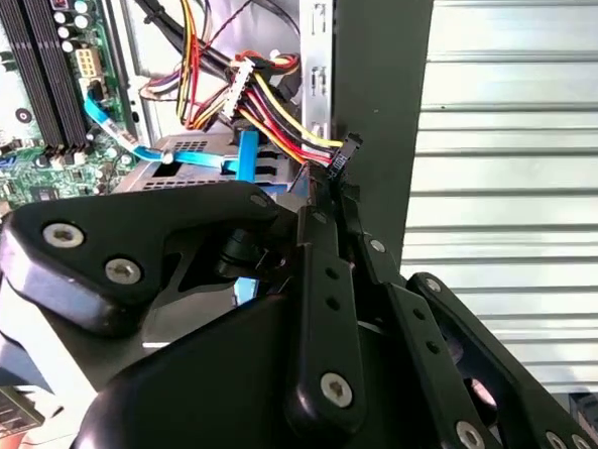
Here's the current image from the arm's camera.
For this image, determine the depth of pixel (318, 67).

approximately 0.161 m

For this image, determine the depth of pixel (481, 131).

approximately 0.352 m

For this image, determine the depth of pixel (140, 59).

approximately 0.310 m

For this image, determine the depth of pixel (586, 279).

approximately 0.437 m

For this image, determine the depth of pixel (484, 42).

approximately 0.316 m

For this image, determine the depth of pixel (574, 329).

approximately 0.474 m

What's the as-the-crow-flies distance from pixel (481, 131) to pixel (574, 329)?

approximately 0.294 m

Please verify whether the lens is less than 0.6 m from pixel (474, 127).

yep

